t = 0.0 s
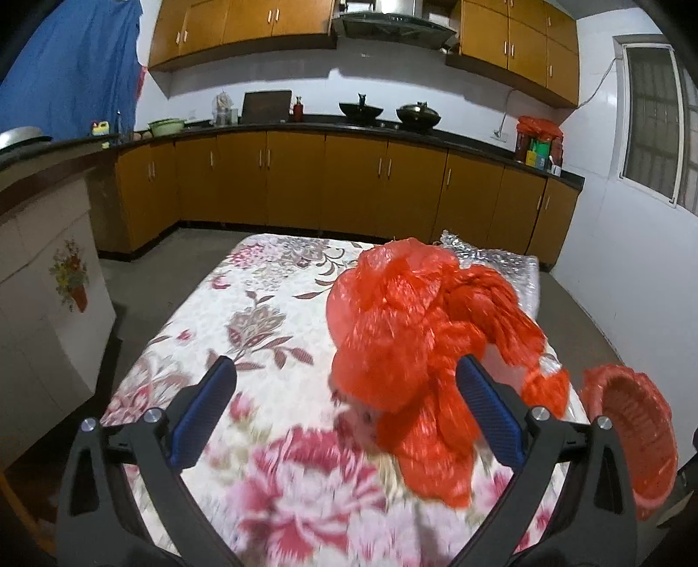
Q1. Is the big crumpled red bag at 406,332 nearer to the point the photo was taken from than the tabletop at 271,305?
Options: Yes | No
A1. Yes

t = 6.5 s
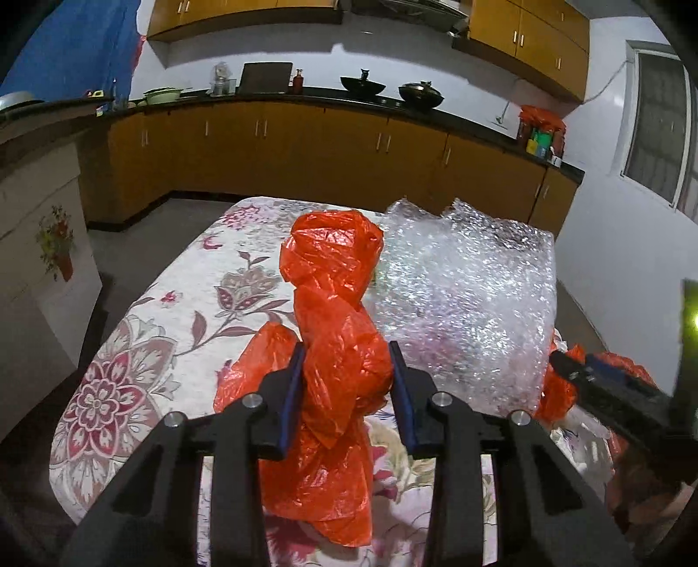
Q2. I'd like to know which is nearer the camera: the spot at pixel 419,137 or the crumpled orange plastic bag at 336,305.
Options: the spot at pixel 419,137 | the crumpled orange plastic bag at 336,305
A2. the crumpled orange plastic bag at 336,305

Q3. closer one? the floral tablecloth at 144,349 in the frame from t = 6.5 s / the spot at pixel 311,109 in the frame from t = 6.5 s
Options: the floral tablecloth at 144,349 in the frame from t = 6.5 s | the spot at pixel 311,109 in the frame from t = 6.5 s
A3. the floral tablecloth at 144,349 in the frame from t = 6.5 s

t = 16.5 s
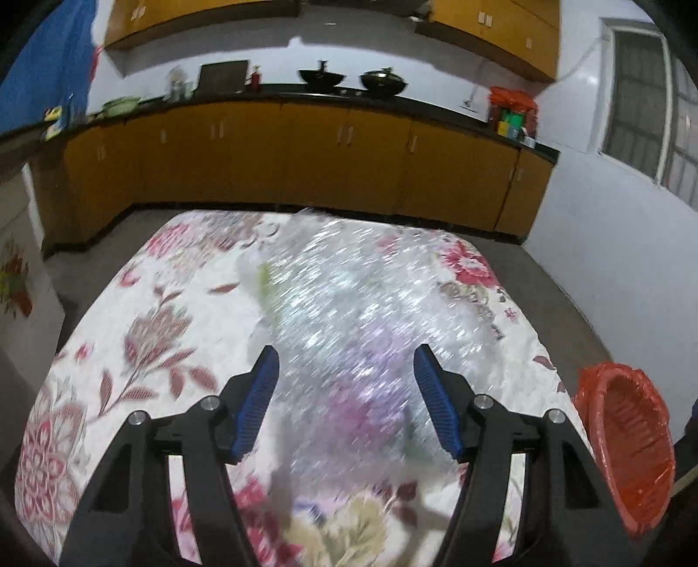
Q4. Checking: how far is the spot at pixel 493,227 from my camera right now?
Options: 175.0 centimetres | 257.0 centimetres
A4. 175.0 centimetres

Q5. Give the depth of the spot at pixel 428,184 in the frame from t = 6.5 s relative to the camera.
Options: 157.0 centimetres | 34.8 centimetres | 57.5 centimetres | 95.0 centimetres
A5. 157.0 centimetres

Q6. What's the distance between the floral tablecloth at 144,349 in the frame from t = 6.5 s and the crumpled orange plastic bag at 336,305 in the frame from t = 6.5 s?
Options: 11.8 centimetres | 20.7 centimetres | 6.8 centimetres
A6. 20.7 centimetres

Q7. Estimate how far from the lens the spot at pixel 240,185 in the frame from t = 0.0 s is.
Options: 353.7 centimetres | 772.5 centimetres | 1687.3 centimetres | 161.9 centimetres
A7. 161.9 centimetres

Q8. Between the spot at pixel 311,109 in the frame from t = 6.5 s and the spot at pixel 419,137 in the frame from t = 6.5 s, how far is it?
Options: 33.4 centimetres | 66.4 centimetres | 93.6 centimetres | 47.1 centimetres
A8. 66.4 centimetres

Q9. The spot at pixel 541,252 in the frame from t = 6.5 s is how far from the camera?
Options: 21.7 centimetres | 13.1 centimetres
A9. 21.7 centimetres

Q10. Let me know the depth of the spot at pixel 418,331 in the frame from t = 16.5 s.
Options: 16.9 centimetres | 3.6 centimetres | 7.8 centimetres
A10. 16.9 centimetres

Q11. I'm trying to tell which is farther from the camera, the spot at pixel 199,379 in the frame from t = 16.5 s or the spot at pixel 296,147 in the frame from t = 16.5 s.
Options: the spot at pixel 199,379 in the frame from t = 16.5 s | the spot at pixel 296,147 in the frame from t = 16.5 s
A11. the spot at pixel 296,147 in the frame from t = 16.5 s

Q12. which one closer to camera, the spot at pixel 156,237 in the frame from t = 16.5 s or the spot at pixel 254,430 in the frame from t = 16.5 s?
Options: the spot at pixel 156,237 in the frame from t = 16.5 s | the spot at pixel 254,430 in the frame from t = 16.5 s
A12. the spot at pixel 254,430 in the frame from t = 16.5 s

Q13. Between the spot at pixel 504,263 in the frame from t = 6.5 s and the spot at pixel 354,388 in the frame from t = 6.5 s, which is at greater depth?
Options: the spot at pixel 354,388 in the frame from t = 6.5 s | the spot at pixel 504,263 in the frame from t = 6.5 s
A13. the spot at pixel 504,263 in the frame from t = 6.5 s

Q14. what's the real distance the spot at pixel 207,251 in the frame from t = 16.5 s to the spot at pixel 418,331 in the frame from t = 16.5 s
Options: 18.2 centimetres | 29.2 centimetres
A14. 29.2 centimetres

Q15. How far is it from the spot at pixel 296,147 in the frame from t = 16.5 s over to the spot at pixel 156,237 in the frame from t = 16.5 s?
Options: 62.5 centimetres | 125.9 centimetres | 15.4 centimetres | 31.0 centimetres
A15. 125.9 centimetres

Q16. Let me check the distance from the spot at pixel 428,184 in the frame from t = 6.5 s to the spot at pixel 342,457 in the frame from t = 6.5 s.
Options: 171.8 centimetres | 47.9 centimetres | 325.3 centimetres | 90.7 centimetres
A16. 171.8 centimetres

